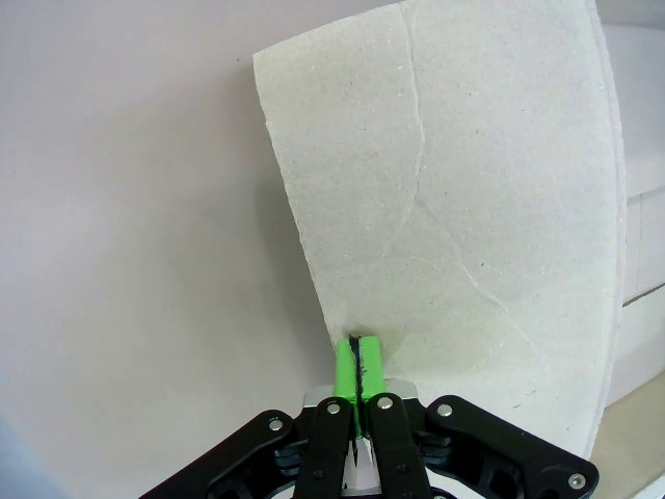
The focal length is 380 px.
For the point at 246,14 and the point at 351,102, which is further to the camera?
the point at 246,14

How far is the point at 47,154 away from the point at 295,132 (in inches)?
6.64

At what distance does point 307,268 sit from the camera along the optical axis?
212 mm

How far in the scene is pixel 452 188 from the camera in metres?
0.129

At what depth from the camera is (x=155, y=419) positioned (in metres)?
0.244

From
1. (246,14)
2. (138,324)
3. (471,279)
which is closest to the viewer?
(471,279)

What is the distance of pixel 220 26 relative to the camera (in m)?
0.167

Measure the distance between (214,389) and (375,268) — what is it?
0.519 feet

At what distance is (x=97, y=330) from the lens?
218 mm

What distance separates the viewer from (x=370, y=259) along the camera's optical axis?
14.4cm

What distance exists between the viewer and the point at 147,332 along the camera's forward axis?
0.220m

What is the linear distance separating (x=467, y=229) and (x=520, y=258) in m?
0.025

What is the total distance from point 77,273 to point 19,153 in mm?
91

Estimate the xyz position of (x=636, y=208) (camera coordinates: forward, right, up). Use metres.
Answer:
(0.212, 0.227, 0.034)

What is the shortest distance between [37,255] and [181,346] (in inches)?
4.69

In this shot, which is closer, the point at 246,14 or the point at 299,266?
the point at 246,14

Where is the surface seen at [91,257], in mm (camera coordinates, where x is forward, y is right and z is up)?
(202, -149, -2)

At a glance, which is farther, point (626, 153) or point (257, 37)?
point (626, 153)

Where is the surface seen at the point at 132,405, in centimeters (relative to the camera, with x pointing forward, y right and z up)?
(23.9, -14.9, -11.4)

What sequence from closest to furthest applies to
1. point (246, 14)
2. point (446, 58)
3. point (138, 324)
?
point (446, 58) → point (246, 14) → point (138, 324)

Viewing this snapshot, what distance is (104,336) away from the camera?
0.219 m

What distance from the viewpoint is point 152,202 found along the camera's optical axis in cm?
19.4

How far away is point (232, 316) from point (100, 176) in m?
0.116
